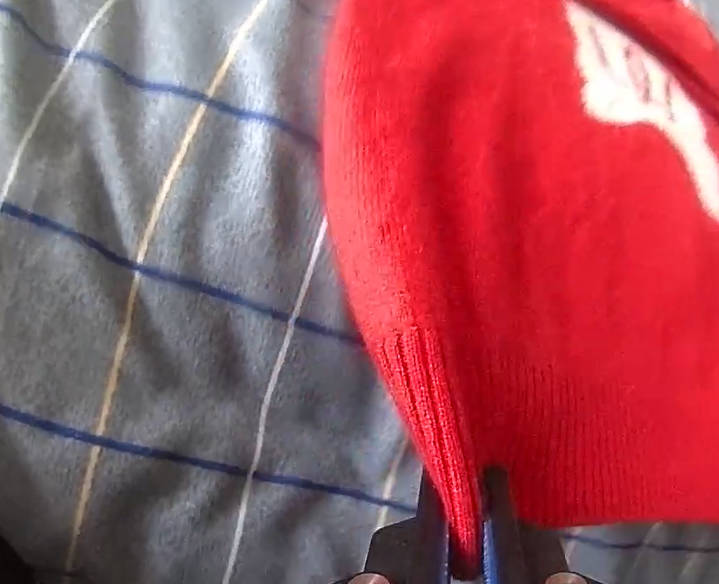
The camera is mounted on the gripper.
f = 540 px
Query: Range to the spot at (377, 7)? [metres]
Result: 0.185
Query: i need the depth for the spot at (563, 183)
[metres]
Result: 0.190
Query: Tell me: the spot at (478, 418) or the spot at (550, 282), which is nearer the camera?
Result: spot at (478, 418)
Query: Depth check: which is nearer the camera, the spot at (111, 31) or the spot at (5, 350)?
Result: spot at (5, 350)
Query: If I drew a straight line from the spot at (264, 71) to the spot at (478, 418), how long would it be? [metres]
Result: 0.124
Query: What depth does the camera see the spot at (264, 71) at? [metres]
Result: 0.162
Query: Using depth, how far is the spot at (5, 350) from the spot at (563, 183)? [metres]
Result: 0.190
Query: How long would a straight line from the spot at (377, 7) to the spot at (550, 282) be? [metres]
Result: 0.121
